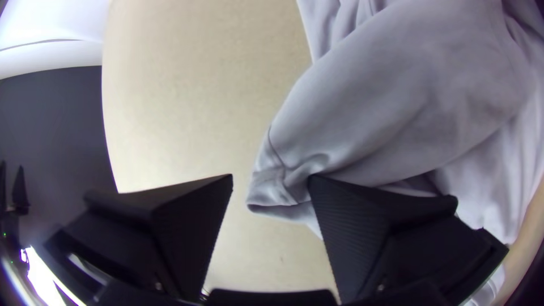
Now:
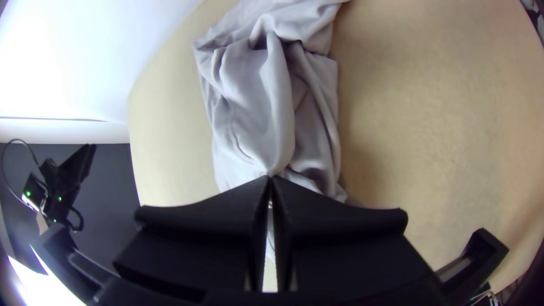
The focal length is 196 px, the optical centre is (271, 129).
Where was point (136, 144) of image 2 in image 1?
[108, 73]
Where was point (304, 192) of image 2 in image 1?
on the gripper
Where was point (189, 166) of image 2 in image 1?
[208, 145]
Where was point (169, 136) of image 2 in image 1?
[164, 69]
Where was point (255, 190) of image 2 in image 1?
on the gripper
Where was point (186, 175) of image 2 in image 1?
[195, 160]
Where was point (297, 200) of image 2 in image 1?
on the gripper
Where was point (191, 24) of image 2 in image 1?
out of view
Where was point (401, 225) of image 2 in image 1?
on the gripper
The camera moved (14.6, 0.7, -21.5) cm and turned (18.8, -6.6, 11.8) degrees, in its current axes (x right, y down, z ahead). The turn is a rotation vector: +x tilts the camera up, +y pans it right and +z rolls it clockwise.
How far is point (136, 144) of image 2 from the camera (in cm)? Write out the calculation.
Match in image 1: (108, 73)
Lens distortion: too large to triangulate
Estimated depth ≈ 61.8 cm
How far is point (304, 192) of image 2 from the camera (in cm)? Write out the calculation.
Match in image 1: it moves with the camera, so can't triangulate
Estimated depth ≈ 7.2 cm
